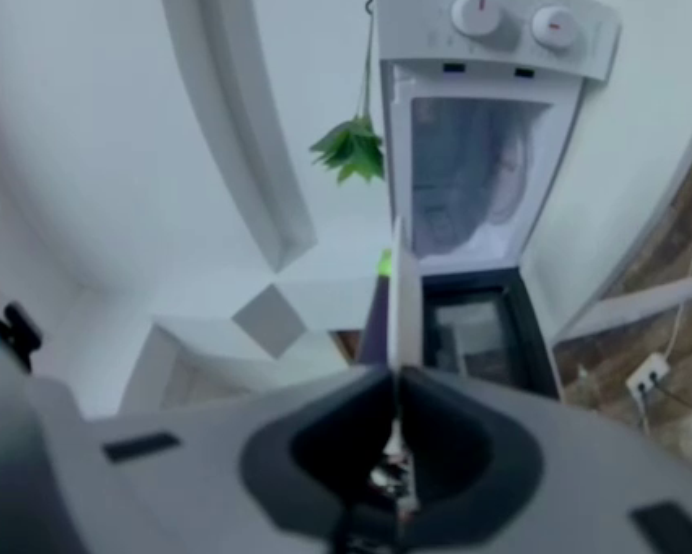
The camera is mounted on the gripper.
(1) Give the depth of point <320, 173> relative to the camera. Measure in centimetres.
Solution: Around 76.3 cm.
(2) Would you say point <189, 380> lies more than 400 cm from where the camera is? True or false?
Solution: false
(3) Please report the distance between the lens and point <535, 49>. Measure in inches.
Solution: The camera is 4.6 in from point <535, 49>.
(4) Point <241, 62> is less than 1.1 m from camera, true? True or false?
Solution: true
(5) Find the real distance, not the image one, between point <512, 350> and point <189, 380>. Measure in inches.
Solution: ~116.8 in
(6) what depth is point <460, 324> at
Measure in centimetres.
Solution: Somewhere near 37.9 cm.
